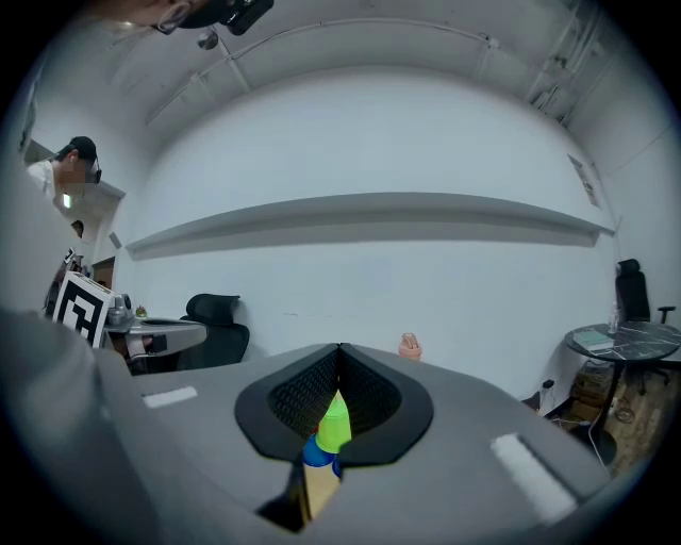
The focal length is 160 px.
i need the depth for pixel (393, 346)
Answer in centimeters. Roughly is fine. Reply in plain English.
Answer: Pixel (393, 346) is at a depth of 64 centimeters.
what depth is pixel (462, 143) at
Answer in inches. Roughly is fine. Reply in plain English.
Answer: From the viewpoint of this photo, pixel (462, 143) is 24 inches away.
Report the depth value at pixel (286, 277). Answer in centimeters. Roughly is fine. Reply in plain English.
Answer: In camera coordinates, pixel (286, 277) has a depth of 77 centimeters.
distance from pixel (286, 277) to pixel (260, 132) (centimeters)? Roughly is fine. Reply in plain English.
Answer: Between pixel (286, 277) and pixel (260, 132), the distance is 100 centimeters.
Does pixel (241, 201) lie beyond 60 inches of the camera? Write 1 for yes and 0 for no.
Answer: 0
